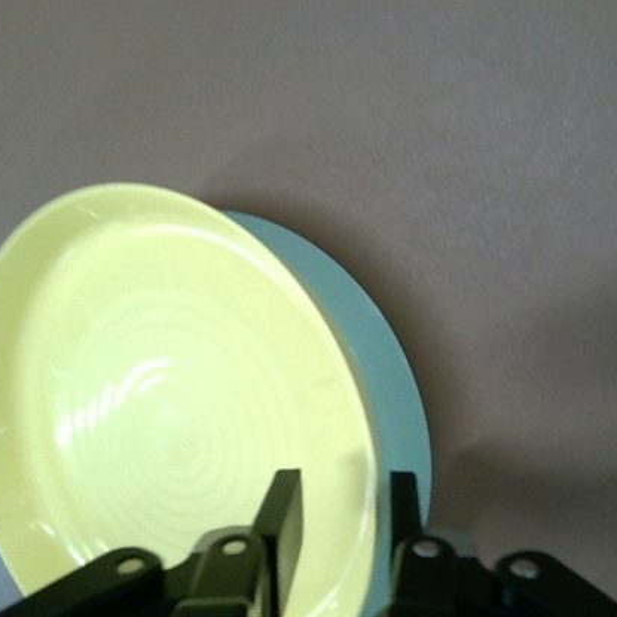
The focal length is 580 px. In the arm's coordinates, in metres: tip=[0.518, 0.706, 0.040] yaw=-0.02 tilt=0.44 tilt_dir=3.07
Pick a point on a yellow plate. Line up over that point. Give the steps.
Yellow plate: pixel (161, 400)
Going straight down, the gripper lands at: (377, 482)
Gap right in the image ≈ -0.106 m
Gap up in the image ≈ 0.012 m
Image right, in the arm's axes = (cos(yaw), sin(yaw)) = (cos(-0.02), sin(-0.02)) = (1.000, -0.020)
Image up, in the arm's axes = (-sin(yaw), cos(yaw)) = (0.020, 1.000)
Move = gap right · image right + gap up · image up = -0.106 · (1.000, -0.020) + 0.012 · (0.020, 1.000) = (-0.106, 0.014) m
Target = tip + move = (0.518, 0.706) + (-0.106, 0.014) = (0.412, 0.720) m
Length of the move = √((-0.106)² + 0.014²) = 0.107 m
Lined up to begin with (within 0.02 m)? 0.107 ≥ 0.02, so no
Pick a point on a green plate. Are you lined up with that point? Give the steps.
Green plate: pixel (390, 385)
Going straight down, the gripper lands at: (377, 482)
Gap right in the image ≈ -0.003 m
Gap up in the image ≈ 0.027 m
Image right, in the arm's axes = (cos(yaw), sin(yaw)) = (cos(-0.02), sin(-0.02)) = (1.000, -0.020)
Image up, in the arm's axes = (-sin(yaw), cos(yaw)) = (0.020, 1.000)
Move = gap right · image right + gap up · image up = -0.003 · (1.000, -0.020) + 0.027 · (0.020, 1.000) = (-0.002, 0.027) m
Target = tip + move = (0.518, 0.706) + (-0.002, 0.027) = (0.516, 0.733) m
Length of the move = √((-0.002)² + 0.027²) = 0.027 m
Lined up (within 0.02 m)? 0.027 ≥ 0.02, so no
